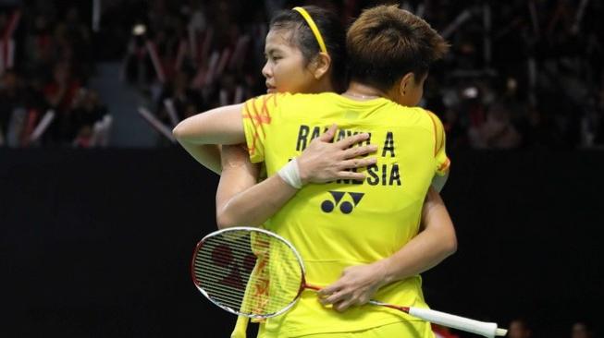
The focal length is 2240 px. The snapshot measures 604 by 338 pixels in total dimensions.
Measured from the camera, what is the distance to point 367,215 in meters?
5.88

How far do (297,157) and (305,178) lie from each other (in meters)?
0.11

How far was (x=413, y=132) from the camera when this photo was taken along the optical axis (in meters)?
5.97

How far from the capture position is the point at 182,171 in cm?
1593

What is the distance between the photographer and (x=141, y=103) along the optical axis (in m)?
22.9

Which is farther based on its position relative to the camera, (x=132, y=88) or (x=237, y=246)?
(x=132, y=88)

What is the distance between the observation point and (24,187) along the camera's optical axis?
1576 centimetres

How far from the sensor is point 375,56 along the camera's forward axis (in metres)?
5.98

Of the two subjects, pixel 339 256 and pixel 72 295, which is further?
pixel 72 295

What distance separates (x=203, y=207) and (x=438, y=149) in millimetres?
9793

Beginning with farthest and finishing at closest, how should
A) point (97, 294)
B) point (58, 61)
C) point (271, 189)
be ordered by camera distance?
point (58, 61), point (97, 294), point (271, 189)

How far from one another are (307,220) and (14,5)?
2068 cm

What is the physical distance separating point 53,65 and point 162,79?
46.5 inches

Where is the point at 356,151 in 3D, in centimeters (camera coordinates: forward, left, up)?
(586, -14, 4)

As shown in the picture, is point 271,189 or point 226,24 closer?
point 271,189

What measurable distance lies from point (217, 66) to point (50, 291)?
8.61m

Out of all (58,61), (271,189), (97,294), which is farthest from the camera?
(58,61)

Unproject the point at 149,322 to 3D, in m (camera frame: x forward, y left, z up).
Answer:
(15.76, 1.07, -1.08)

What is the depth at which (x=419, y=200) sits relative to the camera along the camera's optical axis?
601 cm

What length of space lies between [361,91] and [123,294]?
32.4 ft

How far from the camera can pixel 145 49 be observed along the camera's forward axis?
24.1 m

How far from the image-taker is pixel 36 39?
24.9 metres

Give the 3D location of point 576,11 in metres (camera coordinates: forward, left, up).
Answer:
(25.38, -3.12, 1.79)
